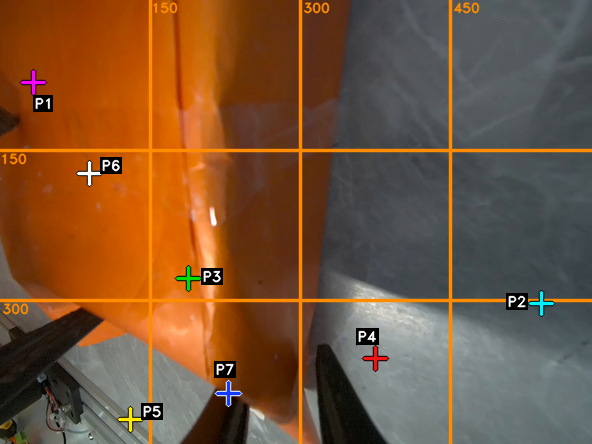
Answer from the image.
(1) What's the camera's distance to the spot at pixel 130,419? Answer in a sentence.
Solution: The spot at pixel 130,419 sits about 0.283m away.
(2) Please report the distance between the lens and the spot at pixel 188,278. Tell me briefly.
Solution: Roughly 0.064m from the viewpoint.
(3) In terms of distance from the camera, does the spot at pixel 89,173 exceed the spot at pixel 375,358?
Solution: No
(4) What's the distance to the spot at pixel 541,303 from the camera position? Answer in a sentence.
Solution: It's 0.096m away.
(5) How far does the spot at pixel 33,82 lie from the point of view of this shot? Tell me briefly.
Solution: 0.078m from the camera.
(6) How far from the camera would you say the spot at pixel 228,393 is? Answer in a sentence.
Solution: The depth is 0.070m.
